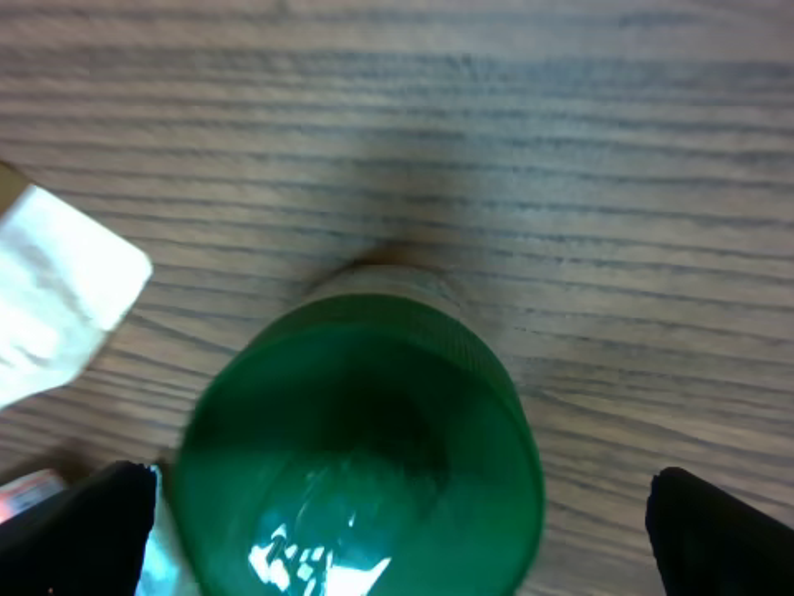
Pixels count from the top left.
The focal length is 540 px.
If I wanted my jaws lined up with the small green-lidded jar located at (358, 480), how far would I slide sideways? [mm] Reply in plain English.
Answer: That's 7 mm left.
